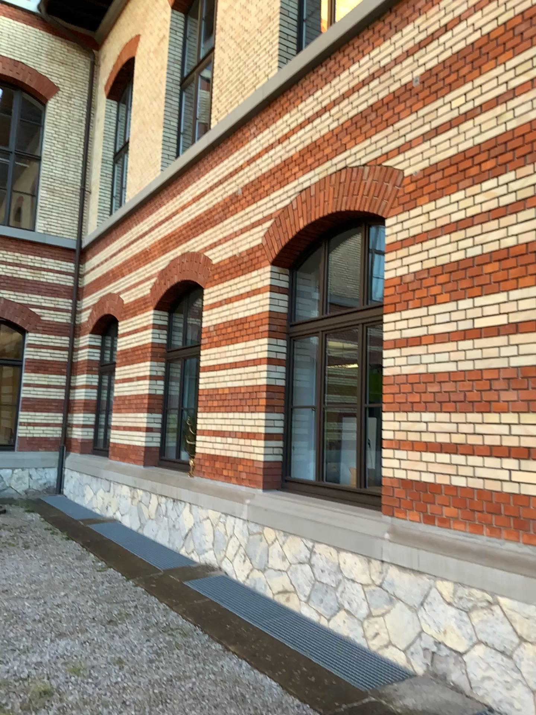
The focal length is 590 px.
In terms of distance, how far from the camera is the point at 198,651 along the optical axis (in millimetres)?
4184

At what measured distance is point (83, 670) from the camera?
12.4 ft

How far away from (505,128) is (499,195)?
446 millimetres

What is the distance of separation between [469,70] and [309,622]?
4.30 m

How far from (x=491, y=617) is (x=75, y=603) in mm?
3325

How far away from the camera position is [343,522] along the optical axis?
477 cm

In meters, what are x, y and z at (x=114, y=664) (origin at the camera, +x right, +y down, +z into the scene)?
(-1.00, 2.07, 3.89)

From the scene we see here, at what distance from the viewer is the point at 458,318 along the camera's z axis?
4094 mm

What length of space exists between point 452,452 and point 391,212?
1.96 meters

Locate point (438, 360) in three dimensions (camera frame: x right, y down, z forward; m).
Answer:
(1.22, 0.07, 4.20)

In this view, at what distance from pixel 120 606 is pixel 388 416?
2.75m

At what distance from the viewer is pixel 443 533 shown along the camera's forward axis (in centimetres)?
399

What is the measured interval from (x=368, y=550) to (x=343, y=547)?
249 mm

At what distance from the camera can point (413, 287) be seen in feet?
14.7

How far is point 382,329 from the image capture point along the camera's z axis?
15.4ft

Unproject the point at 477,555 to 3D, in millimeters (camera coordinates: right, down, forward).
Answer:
(1333, 1305, 3756)

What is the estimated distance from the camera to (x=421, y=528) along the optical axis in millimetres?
4164

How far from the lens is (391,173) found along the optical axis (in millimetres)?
4773
